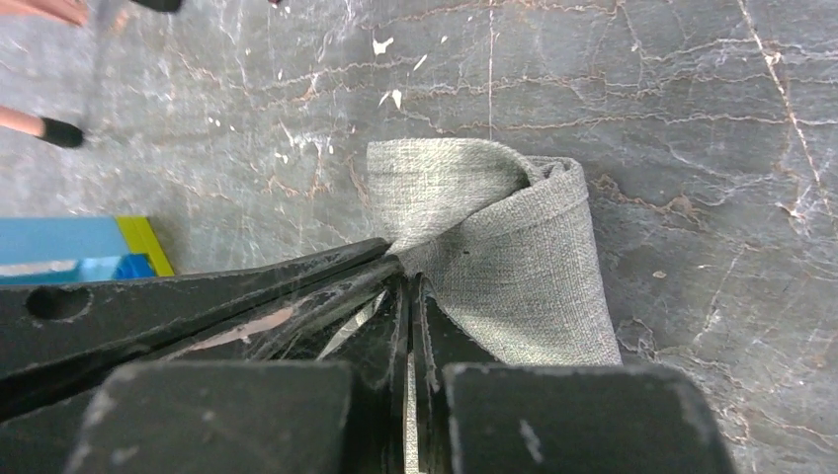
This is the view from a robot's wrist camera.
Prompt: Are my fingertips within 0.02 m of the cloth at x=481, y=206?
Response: No.

